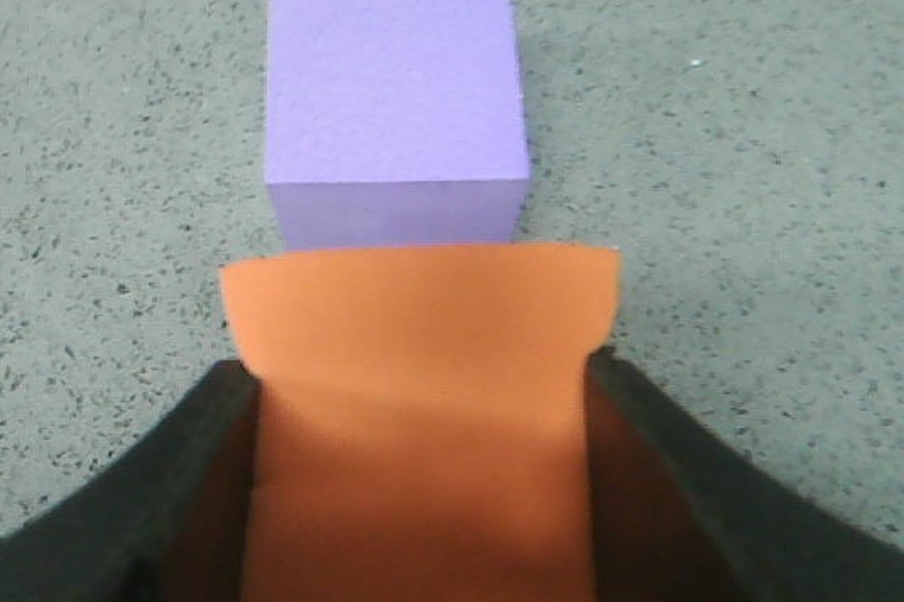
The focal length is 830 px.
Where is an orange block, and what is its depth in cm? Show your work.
Position in the image: (421, 531)
Edge pixels: (257, 455), (585, 455)
Size in the image = 585 − 257 = 328 px
True size ≈ 4.4 cm
Distance = focal length × true size ÷ size in the image = 830 × 4.4 ÷ 328 = 11.1 cm
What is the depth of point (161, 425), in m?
0.097
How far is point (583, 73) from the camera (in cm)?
26.9
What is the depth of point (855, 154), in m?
0.260
